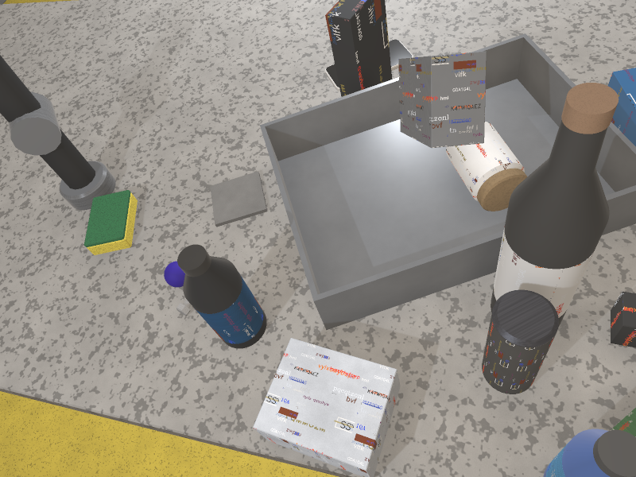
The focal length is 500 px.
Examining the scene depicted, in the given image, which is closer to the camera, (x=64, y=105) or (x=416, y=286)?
(x=416, y=286)

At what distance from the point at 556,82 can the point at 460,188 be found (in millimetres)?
188

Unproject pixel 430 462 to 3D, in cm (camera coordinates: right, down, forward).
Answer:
(11.1, 22.1, 49.4)

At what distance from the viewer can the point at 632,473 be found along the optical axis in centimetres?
33.2

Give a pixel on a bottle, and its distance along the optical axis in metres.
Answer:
(222,297), 0.513 metres

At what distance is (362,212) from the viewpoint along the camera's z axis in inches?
26.76

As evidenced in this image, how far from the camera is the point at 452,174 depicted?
0.686m

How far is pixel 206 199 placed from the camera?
755 millimetres

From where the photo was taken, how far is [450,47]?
843 mm

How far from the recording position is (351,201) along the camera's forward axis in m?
0.694

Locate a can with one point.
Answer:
(518,340)

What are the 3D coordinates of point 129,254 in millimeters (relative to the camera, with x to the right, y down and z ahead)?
(-272, 24, 723)

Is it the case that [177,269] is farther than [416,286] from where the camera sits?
Yes

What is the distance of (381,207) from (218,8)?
26.09 inches

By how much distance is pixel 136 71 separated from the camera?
3.244 ft

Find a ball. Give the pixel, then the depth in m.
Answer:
[174, 275], 0.647 m

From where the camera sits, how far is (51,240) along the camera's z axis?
2.530ft

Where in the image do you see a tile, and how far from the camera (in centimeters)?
[238,199], 73.4 centimeters

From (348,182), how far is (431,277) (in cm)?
21.3

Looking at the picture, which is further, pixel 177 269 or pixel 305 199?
pixel 305 199

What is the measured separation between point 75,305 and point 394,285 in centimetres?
44.4
